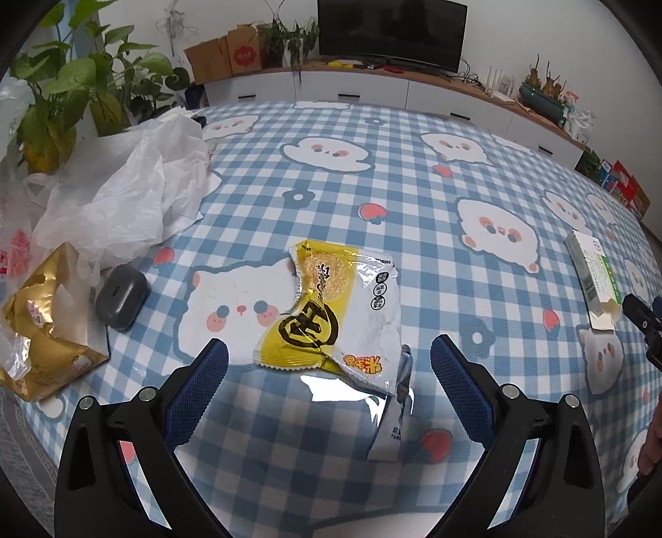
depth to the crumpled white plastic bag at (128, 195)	16.4 cm
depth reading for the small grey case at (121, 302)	14.4 cm
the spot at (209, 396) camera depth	8.7 cm
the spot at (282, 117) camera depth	33.0 cm
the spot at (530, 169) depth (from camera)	27.6 cm
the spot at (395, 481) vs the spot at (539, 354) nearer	The spot at (395, 481)
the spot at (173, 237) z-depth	20.3 cm
